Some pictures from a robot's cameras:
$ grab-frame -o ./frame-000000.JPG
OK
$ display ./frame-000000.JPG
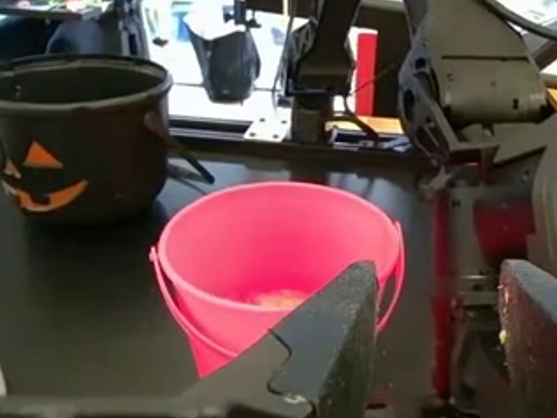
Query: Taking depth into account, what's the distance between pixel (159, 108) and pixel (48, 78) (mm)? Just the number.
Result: 153
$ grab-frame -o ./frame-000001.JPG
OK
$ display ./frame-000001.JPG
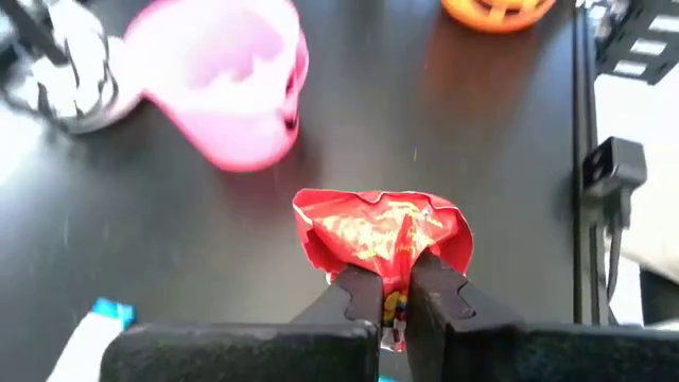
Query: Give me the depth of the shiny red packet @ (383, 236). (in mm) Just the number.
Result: 89
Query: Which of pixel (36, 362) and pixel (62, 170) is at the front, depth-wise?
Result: pixel (36, 362)
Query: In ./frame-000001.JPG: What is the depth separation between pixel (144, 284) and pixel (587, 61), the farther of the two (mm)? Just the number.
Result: 116
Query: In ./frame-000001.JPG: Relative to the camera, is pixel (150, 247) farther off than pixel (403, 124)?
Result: no
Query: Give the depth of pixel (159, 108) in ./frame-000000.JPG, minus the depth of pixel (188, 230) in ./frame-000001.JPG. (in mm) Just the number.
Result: 237
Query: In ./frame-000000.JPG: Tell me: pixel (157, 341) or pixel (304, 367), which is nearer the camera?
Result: pixel (304, 367)
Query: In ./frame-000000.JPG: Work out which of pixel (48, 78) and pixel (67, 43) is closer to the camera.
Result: pixel (48, 78)
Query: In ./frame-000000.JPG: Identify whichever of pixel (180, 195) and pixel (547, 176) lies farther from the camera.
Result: pixel (180, 195)
